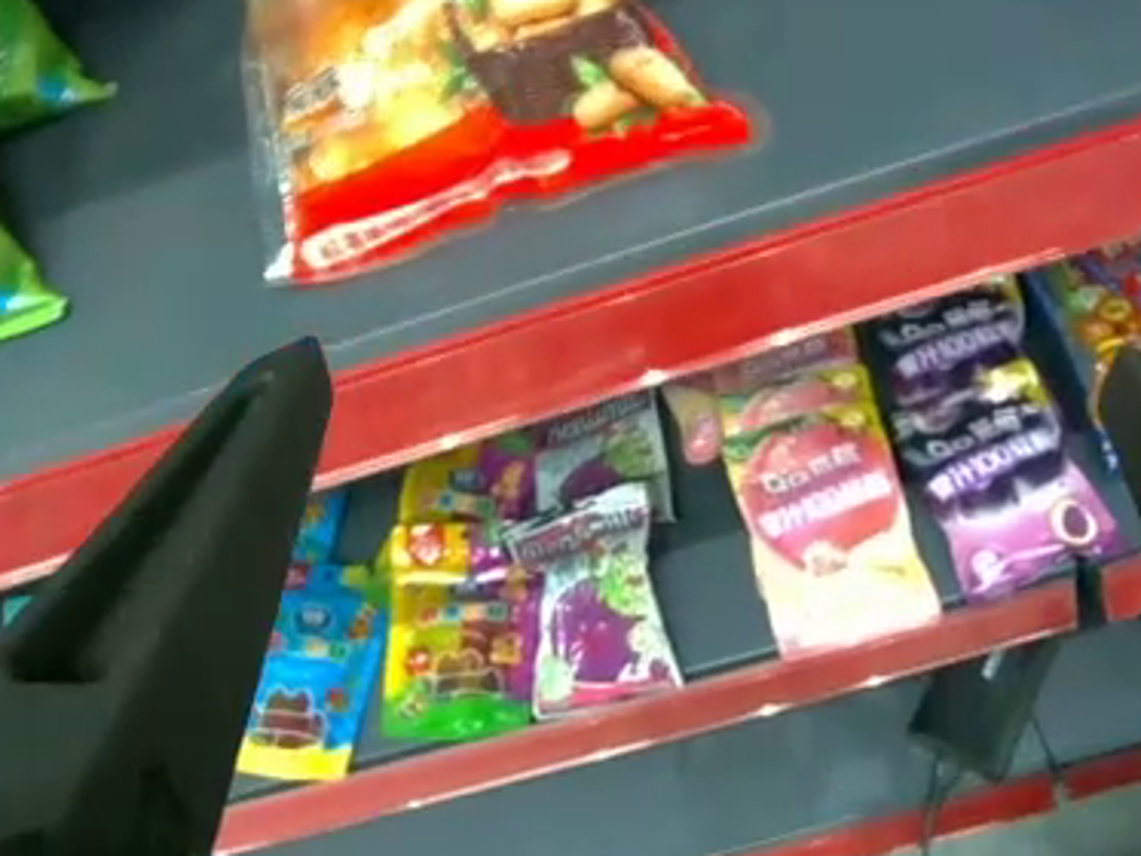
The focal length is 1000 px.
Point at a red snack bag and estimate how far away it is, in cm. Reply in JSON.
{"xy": [475, 84], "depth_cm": 34.2}
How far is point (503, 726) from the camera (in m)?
0.69
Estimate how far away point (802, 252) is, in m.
0.34
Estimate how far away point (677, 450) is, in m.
0.78
